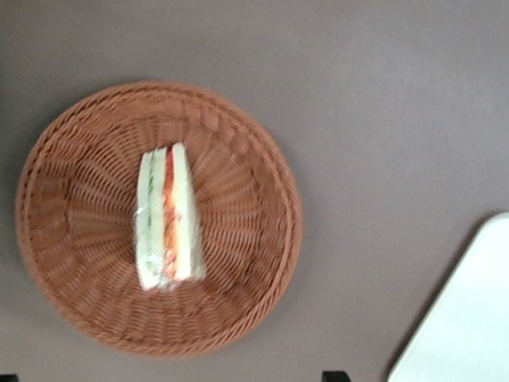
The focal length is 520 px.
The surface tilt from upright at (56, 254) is 39 degrees.
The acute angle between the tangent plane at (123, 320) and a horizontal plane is 45 degrees.
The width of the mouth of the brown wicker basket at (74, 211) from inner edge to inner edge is 10.8 inches.
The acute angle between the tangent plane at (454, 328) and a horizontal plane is 1 degree.
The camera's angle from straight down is 12 degrees.
